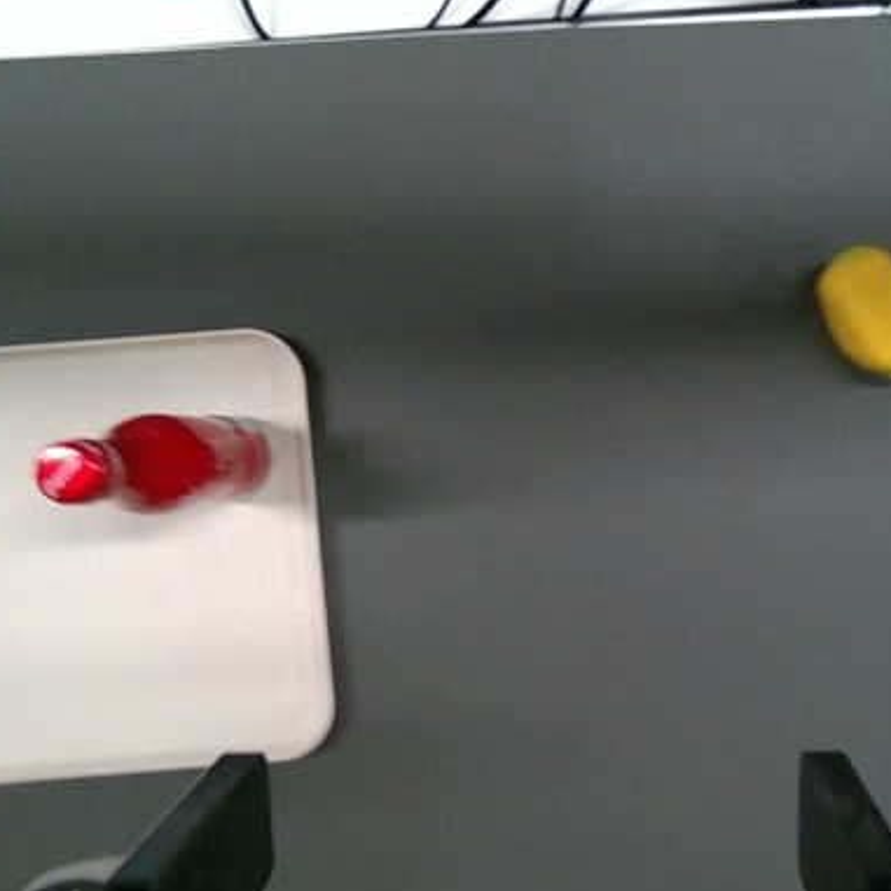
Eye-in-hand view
finger-to-bottle gap = 13.2 in
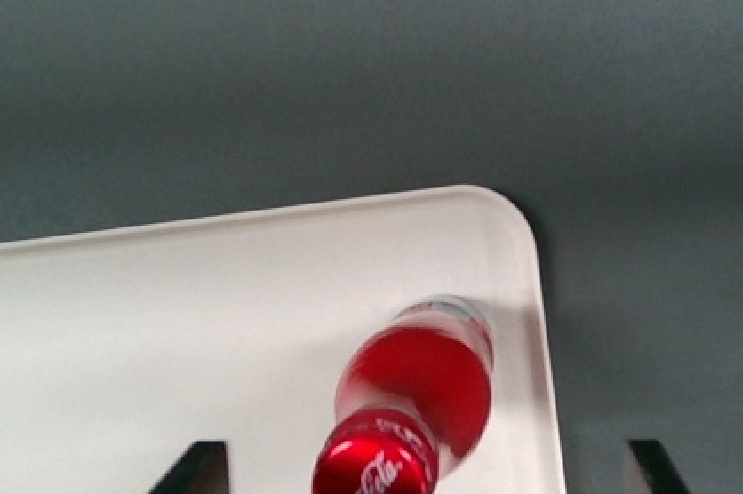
finger-to-tray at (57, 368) gap = 10.6 in
